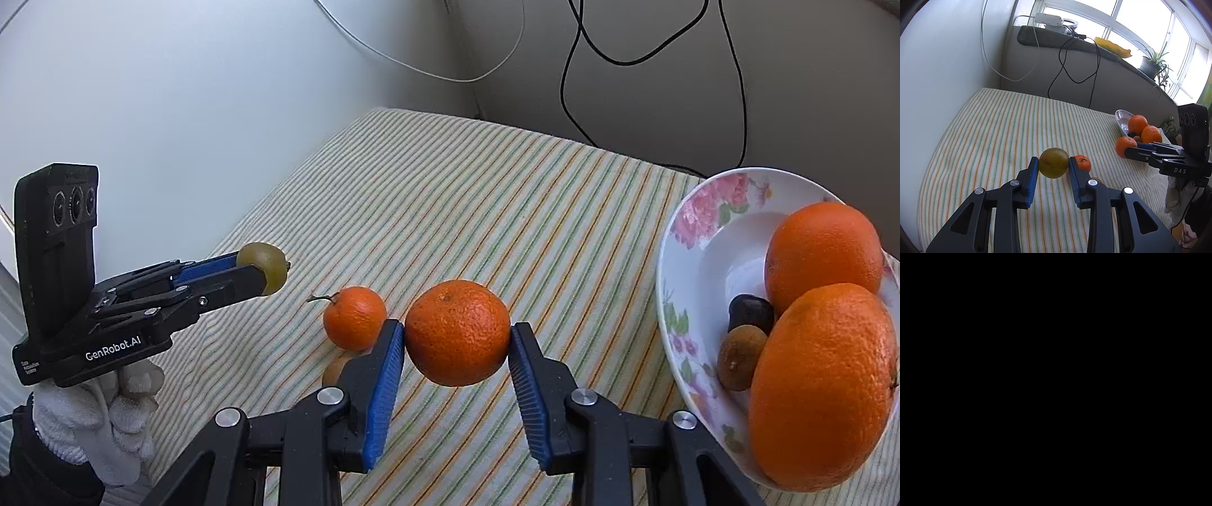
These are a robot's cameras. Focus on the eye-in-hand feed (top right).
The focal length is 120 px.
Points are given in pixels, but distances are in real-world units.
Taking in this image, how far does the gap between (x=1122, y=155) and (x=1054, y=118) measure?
0.164 meters

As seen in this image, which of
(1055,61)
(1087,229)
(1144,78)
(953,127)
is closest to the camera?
(1087,229)

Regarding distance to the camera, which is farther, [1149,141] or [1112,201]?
[1149,141]

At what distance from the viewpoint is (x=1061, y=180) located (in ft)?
0.554

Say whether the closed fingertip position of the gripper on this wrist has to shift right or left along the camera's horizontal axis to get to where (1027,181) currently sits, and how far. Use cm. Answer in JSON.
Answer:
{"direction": "left", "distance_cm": 1.9}

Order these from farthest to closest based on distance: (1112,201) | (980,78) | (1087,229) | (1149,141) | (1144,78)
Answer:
(1144,78), (980,78), (1149,141), (1087,229), (1112,201)

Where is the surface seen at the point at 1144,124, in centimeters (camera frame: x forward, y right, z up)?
(26.8, 25.5, 1.3)

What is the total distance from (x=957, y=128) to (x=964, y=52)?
153 mm

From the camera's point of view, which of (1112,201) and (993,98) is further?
(993,98)

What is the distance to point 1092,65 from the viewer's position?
42.7cm

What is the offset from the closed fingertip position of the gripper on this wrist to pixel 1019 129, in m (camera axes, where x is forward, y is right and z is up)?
(0.085, -0.064, 0.034)

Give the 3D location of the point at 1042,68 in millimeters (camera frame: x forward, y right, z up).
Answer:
(433, -46, 244)

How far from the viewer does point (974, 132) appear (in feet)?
0.592

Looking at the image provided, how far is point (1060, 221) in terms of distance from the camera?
0.121 meters

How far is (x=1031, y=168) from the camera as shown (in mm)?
99

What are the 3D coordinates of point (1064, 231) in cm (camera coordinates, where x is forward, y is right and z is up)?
(11.1, 1.4, -12.9)

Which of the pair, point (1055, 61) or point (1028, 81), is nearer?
point (1055, 61)

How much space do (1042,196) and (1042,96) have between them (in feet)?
1.480

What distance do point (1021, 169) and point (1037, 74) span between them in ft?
1.323

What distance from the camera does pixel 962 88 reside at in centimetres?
19.0

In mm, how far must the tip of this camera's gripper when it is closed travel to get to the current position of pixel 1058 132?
116

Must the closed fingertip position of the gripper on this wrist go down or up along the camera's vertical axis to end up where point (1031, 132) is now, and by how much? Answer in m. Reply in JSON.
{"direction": "up", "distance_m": 0.029}

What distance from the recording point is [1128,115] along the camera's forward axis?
352 mm

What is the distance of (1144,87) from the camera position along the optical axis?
0.497 m

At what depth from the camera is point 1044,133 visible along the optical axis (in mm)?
230

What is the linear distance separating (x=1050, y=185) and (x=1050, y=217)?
4.9cm

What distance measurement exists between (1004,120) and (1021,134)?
1.92 inches
